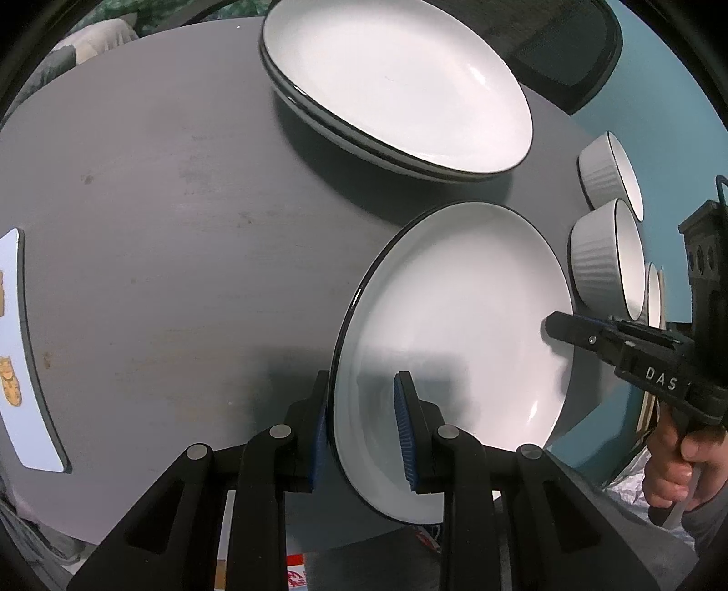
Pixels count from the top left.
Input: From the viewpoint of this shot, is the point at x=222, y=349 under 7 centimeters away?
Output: nope
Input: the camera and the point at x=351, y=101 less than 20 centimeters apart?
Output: yep
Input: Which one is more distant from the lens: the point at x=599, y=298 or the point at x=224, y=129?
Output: the point at x=599, y=298
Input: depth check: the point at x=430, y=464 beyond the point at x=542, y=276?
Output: nope
